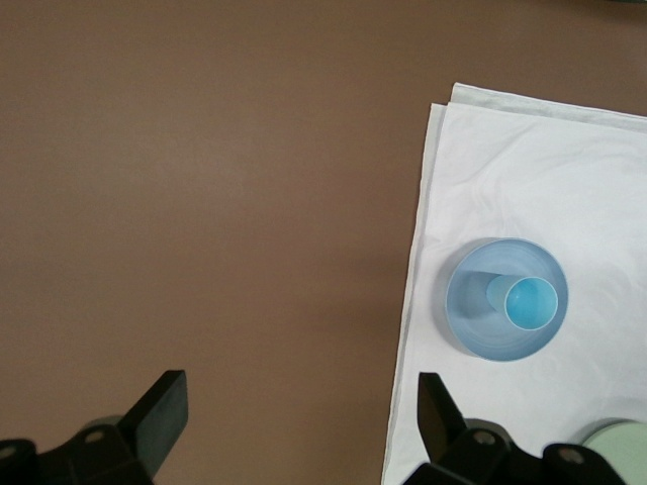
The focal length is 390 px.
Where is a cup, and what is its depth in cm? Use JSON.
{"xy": [529, 305], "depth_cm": 57.9}
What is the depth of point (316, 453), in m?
0.650
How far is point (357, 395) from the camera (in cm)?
64.2
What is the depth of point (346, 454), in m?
0.652
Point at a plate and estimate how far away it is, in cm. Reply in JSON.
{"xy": [467, 308], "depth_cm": 62.3}
